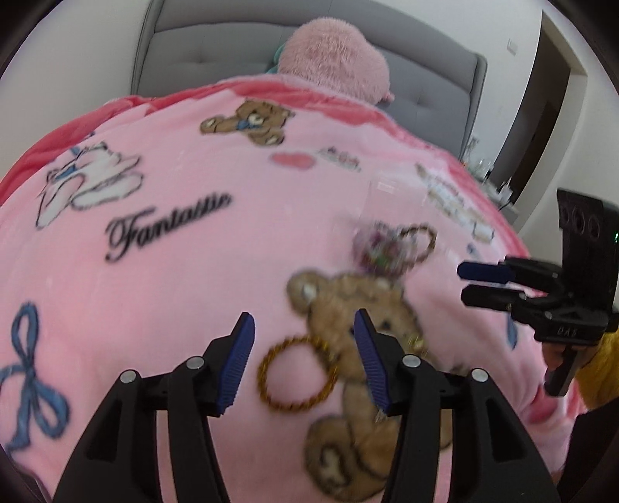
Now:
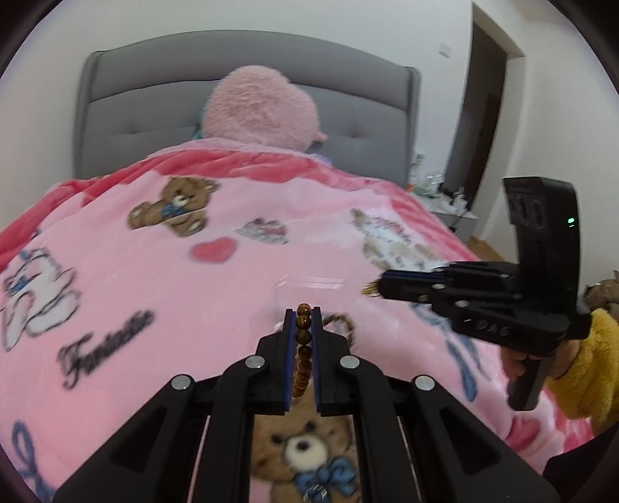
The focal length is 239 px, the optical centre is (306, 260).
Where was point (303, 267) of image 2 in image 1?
[377, 192]
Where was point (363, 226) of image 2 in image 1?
[425, 179]
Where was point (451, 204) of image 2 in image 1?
[498, 191]
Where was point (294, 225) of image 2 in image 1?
[366, 161]
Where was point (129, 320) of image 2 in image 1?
[202, 199]
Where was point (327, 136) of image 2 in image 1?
[394, 97]
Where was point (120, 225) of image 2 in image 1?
[190, 130]
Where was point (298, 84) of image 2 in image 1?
[374, 44]
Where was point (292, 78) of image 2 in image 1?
[368, 38]
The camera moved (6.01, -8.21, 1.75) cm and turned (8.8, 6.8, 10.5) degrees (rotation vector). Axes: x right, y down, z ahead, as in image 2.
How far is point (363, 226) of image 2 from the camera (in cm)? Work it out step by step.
Match in image 1: (425, 179)
Lens distortion: too large to triangulate
Depth ≈ 54.4 cm
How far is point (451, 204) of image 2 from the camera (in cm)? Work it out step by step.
Match in image 1: (498, 191)
Lens distortion: too large to triangulate
Depth ≈ 105.9 cm
